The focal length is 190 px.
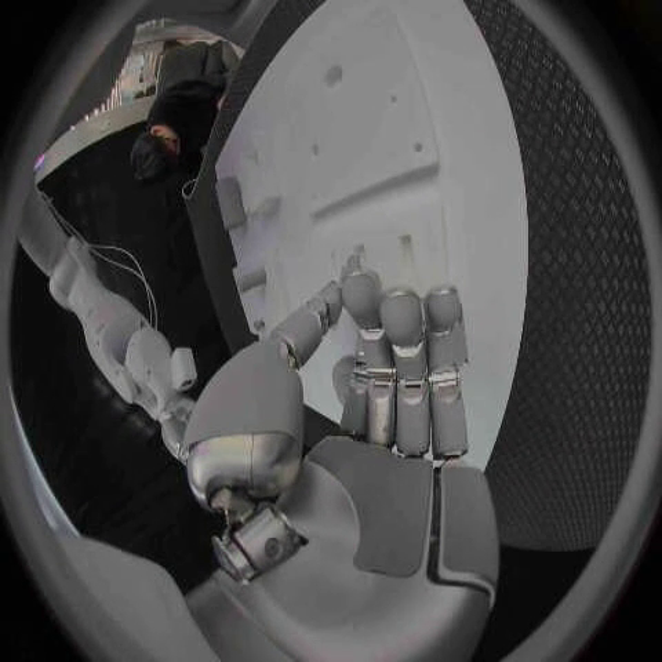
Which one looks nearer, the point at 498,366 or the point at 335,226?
the point at 498,366

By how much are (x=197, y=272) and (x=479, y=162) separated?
0.66m

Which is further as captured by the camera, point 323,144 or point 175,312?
point 175,312

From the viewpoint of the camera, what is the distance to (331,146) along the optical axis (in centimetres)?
11.7

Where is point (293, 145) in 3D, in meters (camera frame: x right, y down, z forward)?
(-0.038, -0.139, 0.139)

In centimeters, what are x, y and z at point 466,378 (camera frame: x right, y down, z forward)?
(10.1, 2.8, 12.0)

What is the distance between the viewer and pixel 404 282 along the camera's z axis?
12.2 centimetres

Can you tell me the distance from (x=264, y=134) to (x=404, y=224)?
0.17 metres

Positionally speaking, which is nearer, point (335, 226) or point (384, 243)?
point (384, 243)

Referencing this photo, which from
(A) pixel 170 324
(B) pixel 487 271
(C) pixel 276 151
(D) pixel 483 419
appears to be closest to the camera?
(B) pixel 487 271

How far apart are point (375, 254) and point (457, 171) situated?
0.07 meters

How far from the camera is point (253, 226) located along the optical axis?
229 mm

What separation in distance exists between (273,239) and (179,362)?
205 millimetres

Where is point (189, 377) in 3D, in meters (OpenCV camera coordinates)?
(-0.218, 0.054, 0.233)

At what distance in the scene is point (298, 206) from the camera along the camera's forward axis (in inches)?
6.53

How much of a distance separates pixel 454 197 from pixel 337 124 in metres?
0.09

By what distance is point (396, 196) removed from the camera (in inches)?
4.31

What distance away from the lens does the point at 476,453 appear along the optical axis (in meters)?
0.13

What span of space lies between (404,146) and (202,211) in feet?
1.60

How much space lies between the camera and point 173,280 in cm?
44.8

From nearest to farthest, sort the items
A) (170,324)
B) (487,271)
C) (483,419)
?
(487,271)
(483,419)
(170,324)

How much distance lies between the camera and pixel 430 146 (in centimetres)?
7.9

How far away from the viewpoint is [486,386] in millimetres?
111
